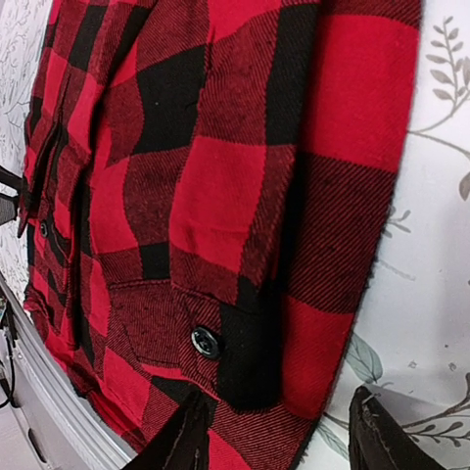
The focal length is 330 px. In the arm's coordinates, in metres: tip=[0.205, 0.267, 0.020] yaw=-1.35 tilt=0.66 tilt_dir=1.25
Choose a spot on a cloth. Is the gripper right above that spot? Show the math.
Cloth: pixel (214, 142)
Where the gripper would land: (286, 397)
Error right in the image ~ -0.018 m
Error up in the image ~ 0.079 m
Image right, in the arm's axes = (cos(yaw), sin(yaw)) = (cos(-1.35), sin(-1.35)) = (0.219, -0.976)
Image up, in the arm's axes = (-sin(yaw), cos(yaw)) = (0.976, 0.219)
Move = error right * image right + error up * image up = -0.018 * (0.219, -0.976) + 0.079 * (0.976, 0.219) = (0.073, 0.035) m
New position = tip + move = (0.205, 0.267) + (0.073, 0.035) = (0.278, 0.302) m
Distance to move = sqrt(0.073**2 + 0.035**2) = 0.081 m
Lined up (within 0.02 m)? 0.081 >= 0.02, so no
